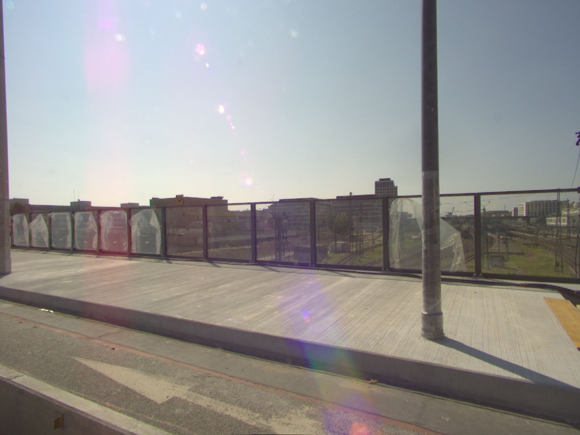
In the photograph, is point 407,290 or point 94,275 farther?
point 94,275

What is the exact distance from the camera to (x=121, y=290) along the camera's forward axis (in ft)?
23.5

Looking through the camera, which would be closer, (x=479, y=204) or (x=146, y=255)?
(x=479, y=204)

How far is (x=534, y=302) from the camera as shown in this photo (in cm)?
595

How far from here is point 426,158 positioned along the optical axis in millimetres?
4282

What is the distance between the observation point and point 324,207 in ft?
32.2

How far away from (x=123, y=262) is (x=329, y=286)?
7.59 m

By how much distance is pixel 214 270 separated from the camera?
954cm

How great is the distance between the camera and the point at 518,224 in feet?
25.6

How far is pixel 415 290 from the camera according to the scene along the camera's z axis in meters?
6.87

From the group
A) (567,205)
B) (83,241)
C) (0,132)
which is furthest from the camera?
(83,241)

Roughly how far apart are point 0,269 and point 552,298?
12873 mm

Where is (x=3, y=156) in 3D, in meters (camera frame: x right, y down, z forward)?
(-8.02, -1.64, 9.59)

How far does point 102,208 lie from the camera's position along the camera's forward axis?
48.7 ft

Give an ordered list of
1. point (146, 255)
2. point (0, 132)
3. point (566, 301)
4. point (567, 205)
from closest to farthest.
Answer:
point (566, 301), point (567, 205), point (0, 132), point (146, 255)

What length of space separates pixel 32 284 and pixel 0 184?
12.2 feet

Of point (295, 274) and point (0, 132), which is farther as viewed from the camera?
point (0, 132)

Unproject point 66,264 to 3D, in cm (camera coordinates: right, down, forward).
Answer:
(-712, 145, 1096)

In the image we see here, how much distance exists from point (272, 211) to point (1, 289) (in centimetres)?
1887

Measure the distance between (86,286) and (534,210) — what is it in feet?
31.6

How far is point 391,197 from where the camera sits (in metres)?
8.98

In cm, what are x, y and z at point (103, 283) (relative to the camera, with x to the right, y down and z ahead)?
(-431, 146, 798)

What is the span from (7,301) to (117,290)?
253 centimetres
